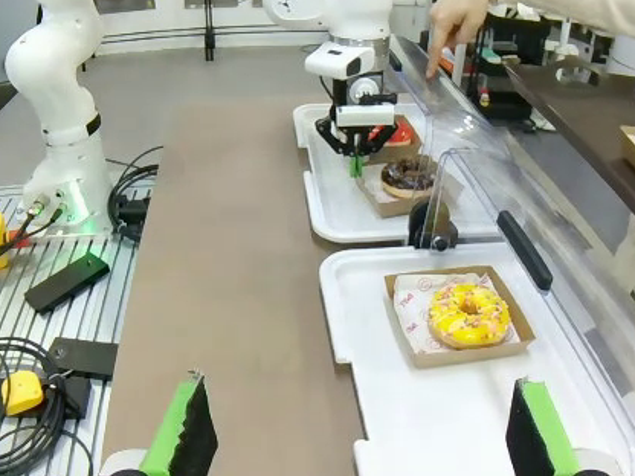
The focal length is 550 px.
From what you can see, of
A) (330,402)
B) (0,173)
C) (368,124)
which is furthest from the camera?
(0,173)

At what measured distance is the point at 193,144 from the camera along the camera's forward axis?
3.280ft

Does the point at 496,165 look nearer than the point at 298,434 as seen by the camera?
No

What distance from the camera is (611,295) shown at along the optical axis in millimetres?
391

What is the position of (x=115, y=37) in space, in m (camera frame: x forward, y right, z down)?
(3.913, -1.578, -1.555)

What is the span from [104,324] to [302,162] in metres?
0.427

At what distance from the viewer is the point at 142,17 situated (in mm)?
3842

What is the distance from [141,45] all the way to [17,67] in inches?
138.12

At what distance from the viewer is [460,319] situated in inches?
23.22

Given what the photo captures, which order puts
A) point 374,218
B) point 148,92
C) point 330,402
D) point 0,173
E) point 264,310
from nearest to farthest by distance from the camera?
point 330,402 < point 264,310 < point 374,218 < point 0,173 < point 148,92

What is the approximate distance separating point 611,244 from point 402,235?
1921 millimetres

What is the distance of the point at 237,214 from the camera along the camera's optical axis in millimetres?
814

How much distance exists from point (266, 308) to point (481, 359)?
256 mm

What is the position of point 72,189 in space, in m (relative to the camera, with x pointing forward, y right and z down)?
(0.980, -0.466, -0.091)

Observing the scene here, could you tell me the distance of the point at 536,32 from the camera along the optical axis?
306.9cm

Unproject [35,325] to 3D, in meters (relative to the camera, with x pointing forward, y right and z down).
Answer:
(0.812, -0.458, 0.141)

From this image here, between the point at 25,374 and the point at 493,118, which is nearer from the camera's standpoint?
the point at 25,374

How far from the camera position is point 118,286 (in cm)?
90.1

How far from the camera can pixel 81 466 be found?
0.618m

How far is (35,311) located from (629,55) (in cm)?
333.0

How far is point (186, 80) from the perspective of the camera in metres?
3.526

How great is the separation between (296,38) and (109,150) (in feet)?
6.424

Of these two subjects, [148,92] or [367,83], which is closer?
[367,83]
